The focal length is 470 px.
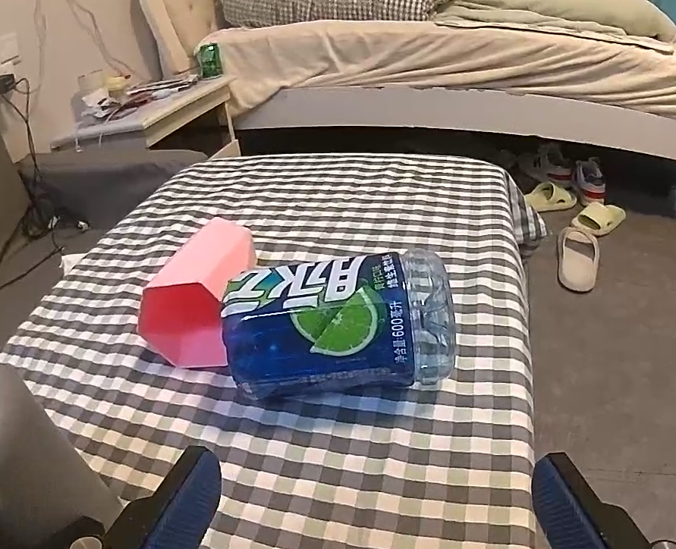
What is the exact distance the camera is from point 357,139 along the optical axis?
5.584 feet

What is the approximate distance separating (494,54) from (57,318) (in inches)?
52.52

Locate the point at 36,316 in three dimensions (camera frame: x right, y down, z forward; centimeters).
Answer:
(-26.5, 2.9, 34.8)

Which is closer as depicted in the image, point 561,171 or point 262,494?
point 262,494

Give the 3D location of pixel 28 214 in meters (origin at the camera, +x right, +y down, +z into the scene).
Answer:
(-0.763, -0.167, 0.965)

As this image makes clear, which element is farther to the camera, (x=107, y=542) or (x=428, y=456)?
(x=428, y=456)

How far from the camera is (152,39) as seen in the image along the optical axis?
1521 millimetres

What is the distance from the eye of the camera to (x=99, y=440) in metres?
0.236

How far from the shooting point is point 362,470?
0.685 ft

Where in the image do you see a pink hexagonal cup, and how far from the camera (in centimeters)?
(197,296), 25.4 centimeters

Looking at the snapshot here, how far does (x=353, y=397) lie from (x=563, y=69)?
133.5cm

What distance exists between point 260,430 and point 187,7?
173.9 cm

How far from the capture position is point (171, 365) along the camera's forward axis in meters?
0.283

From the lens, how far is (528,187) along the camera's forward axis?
1.567m

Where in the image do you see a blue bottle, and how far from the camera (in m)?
[334, 318], 0.214 m

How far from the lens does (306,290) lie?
22.4cm

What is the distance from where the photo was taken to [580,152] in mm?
1534

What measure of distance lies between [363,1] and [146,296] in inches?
59.57

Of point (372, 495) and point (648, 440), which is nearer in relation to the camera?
point (372, 495)

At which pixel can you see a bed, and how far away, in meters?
(455,53), 1.283 meters
